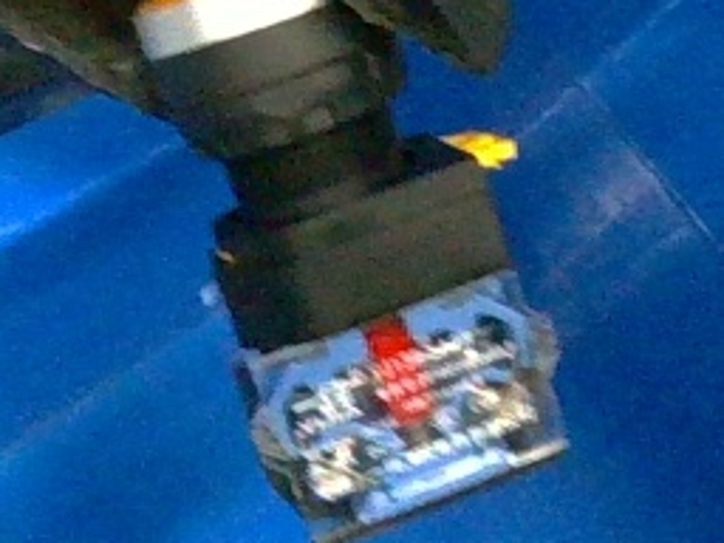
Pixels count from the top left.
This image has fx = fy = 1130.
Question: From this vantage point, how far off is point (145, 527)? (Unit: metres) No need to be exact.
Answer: 0.35 m

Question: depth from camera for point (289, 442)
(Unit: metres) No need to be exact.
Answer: 0.13 m

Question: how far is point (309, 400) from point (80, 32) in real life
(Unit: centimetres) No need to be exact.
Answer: 5 cm

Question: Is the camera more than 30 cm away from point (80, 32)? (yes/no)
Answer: no

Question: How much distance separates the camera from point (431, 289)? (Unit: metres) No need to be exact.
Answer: 0.13 m

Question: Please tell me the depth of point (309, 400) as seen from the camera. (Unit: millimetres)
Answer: 132 mm

